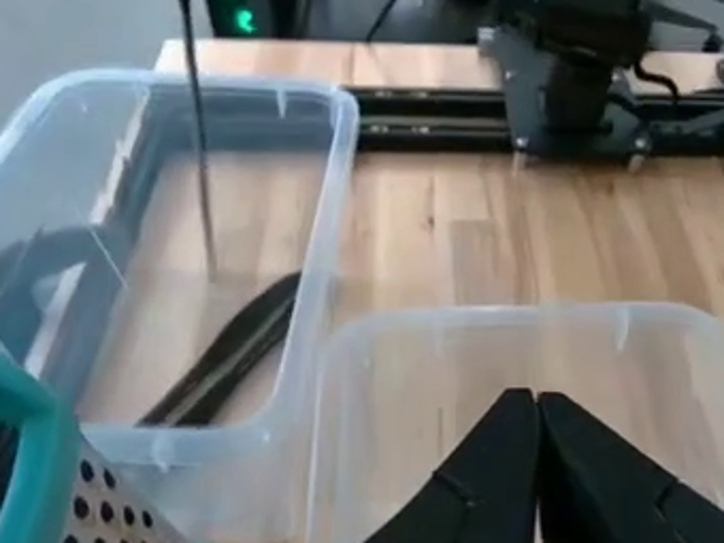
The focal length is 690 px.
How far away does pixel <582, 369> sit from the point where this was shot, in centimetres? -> 45.9
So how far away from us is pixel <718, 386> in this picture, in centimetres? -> 28.7
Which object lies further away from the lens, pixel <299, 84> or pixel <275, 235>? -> pixel <275, 235>
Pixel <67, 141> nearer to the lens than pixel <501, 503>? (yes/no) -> No
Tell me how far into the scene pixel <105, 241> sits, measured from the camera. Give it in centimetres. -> 53.6
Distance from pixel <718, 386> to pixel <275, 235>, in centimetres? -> 36.8
